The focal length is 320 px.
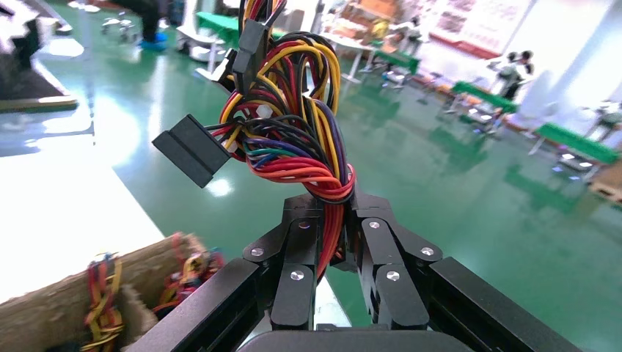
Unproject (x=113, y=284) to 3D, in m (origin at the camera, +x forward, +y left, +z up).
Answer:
(0.352, 0.222, -0.116)

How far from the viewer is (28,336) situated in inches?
12.86

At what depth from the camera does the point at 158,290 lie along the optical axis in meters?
0.417

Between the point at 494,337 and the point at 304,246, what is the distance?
56mm

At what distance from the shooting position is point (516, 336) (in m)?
0.069

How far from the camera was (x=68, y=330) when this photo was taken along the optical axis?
1.169 ft

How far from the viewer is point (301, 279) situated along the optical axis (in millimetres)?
88

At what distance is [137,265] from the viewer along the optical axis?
1.272 feet

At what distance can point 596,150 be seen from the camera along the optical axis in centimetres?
354.2

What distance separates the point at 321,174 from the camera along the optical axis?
12.6 cm

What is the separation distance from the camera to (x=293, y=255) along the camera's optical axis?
3.88 inches

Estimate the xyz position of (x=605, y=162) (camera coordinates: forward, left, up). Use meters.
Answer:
(3.488, -3.218, 0.190)

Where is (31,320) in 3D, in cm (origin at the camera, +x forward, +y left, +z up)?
(31.9, 28.4, -14.2)
